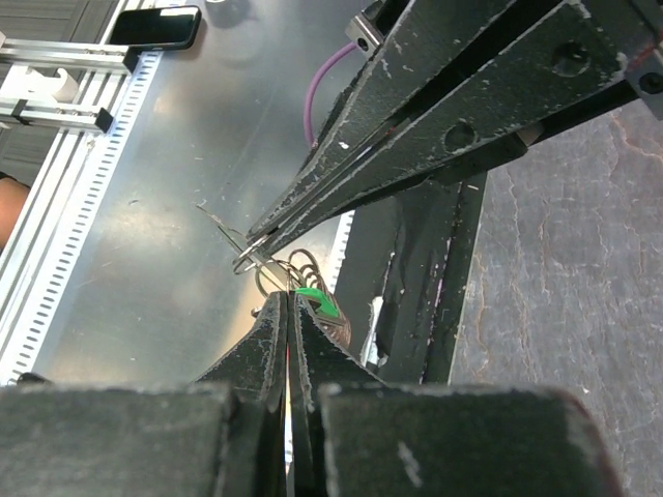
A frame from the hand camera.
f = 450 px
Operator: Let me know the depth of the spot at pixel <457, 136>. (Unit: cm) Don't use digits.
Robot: thirteen centimetres
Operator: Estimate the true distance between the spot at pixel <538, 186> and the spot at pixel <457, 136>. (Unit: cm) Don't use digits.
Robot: forty-four centimetres
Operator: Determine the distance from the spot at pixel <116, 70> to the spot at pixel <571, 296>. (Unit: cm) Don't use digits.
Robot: sixty-nine centimetres
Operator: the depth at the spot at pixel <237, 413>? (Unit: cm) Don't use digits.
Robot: four centimetres
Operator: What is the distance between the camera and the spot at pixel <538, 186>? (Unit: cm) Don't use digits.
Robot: fifty-two centimetres
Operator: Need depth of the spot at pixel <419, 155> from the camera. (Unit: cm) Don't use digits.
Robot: thirteen centimetres
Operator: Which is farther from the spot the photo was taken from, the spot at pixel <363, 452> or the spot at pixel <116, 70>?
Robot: the spot at pixel <116, 70>
